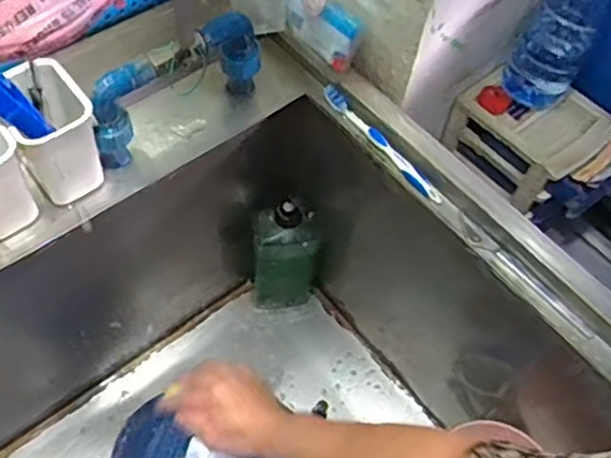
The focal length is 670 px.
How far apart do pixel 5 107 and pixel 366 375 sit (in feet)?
2.202

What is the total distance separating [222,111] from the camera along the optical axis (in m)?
0.772

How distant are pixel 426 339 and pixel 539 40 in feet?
1.587

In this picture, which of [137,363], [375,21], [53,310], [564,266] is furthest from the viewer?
[53,310]

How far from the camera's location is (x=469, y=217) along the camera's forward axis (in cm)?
69.7

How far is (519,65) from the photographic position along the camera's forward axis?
881 millimetres

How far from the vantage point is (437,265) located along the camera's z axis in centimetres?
103.9

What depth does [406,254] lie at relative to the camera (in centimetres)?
105.1

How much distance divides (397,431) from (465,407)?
52.4 centimetres

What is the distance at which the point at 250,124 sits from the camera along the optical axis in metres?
0.785

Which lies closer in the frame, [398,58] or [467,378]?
[398,58]

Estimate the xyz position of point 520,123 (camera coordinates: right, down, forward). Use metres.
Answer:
(0.283, -0.139, 0.886)

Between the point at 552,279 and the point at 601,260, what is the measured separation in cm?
38.0

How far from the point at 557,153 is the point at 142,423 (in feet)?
1.974

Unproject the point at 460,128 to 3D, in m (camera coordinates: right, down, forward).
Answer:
(0.211, -0.138, 0.915)

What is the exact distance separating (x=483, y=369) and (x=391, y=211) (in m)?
0.284

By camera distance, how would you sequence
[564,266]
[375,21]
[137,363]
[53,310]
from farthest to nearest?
1. [53,310]
2. [137,363]
3. [375,21]
4. [564,266]

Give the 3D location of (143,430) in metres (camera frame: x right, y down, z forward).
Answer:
(-0.179, 0.223, 0.735)

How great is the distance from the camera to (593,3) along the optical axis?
0.805 metres

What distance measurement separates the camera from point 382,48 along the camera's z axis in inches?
28.99

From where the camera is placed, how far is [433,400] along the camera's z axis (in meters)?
1.035

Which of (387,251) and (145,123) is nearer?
(145,123)

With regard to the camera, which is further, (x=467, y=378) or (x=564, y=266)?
(x=467, y=378)
